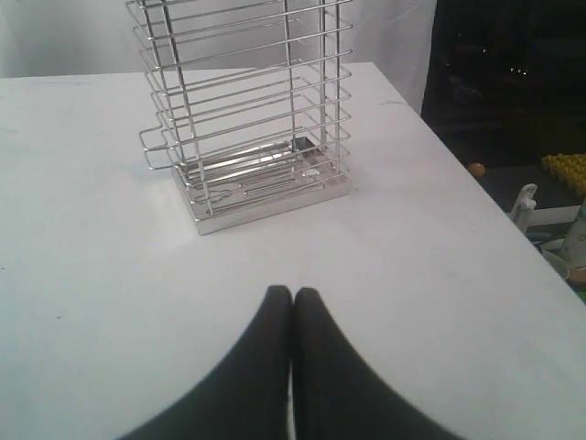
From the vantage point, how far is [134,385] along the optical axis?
0.912 ft

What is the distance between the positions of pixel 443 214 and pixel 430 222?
0.018 metres

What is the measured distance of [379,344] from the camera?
29.6 centimetres

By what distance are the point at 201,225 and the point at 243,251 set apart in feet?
0.153

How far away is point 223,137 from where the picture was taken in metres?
0.539

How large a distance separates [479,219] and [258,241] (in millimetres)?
195

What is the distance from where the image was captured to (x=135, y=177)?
0.473 m

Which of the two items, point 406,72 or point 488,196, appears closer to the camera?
point 488,196

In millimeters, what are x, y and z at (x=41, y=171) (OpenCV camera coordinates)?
(-268, -30, 488)

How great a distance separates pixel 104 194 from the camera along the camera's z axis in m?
0.448

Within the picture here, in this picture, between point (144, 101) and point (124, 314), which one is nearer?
point (124, 314)

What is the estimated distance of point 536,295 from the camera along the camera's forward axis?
326 mm

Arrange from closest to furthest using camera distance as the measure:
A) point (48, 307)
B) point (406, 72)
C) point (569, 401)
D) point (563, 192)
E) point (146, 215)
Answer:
point (569, 401), point (48, 307), point (146, 215), point (406, 72), point (563, 192)

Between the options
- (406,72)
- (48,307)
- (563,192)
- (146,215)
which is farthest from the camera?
(563,192)

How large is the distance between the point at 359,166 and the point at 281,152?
0.283 feet

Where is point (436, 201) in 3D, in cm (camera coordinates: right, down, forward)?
(13.5, 0.1, 42.3)

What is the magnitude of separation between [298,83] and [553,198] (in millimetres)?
1515

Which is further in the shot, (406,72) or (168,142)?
(406,72)

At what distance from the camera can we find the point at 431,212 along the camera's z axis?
1.346ft

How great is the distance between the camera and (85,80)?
0.694 m

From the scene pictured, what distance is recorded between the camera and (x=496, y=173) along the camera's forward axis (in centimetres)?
193.9

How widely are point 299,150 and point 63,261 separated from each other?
254 mm

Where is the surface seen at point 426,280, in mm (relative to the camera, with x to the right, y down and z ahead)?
(101, 61, 341)
